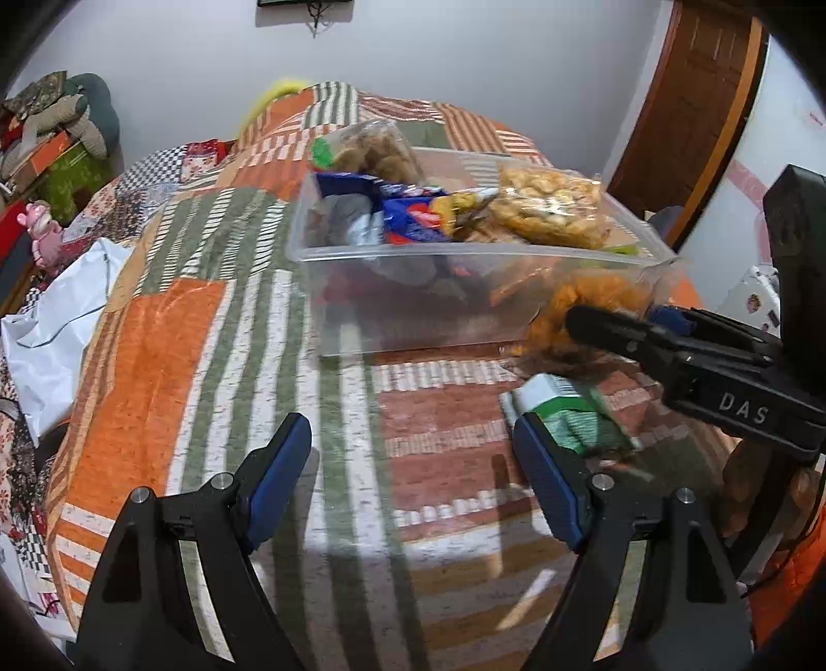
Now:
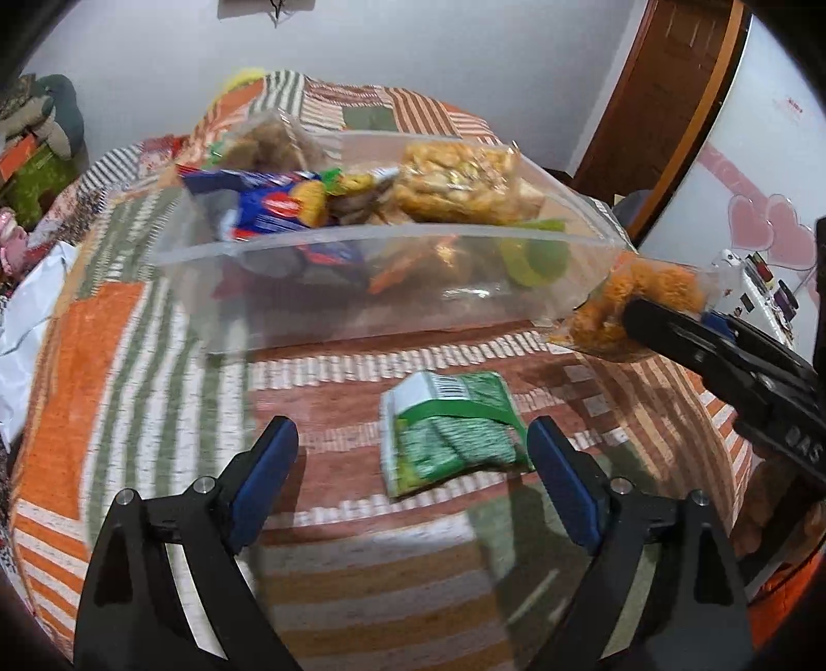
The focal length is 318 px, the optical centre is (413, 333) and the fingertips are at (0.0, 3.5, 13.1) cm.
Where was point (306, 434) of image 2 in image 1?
[435, 433]
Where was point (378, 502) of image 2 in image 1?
[512, 490]
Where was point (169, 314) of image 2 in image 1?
[264, 315]
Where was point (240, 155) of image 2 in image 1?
[348, 161]
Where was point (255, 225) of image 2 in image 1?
[406, 232]
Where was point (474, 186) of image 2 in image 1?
[570, 212]
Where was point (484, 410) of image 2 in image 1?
[594, 406]
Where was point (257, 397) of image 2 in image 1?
[383, 399]
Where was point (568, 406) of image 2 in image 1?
[644, 406]
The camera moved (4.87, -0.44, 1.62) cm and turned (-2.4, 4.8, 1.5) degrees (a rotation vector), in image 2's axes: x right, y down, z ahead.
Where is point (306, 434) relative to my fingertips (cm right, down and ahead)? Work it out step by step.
In image 1: (435, 433)
Lens distortion: too large to triangulate
Estimated depth: about 13.2 cm
Right of the camera: about -4.8 cm
Down from the camera: about 4.5 cm
From the fingertips = (right, down, depth) - fingertips = (-4.8, 4.5, 13.2) - (0.0, 3.5, 13.1) = (-4.8, 1.0, 0.1) cm
If I closed now, would that point be between the fingertips? maybe
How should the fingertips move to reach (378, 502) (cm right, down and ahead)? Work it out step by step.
In image 1: (512, 490)
Lens distortion: too large to triangulate
Estimated depth: about 11.4 cm
Right of the camera: about -1.4 cm
Down from the camera: about 6.8 cm
From the fingertips = (right, down, depth) - fingertips = (-1.4, 6.8, 11.4) - (0.0, 3.5, 13.1) = (-1.4, 3.3, -1.7) cm
If I closed now, would that point be between the fingertips? no
